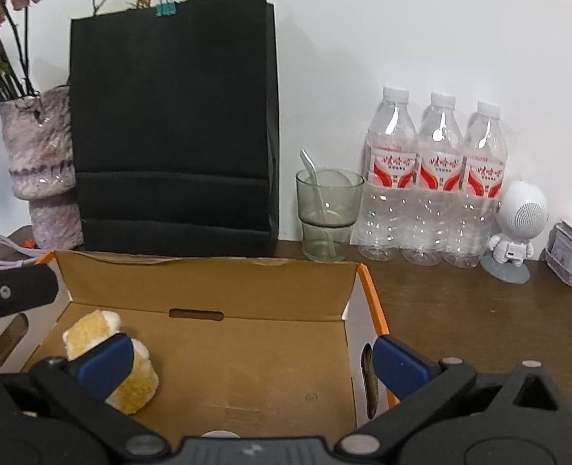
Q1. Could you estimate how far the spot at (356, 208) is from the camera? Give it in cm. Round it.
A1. ~45 centimeters

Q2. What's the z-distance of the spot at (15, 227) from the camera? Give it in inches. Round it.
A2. ~23 inches

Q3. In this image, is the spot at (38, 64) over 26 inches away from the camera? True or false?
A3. false

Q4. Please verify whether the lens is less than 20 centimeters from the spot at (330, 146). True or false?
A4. false

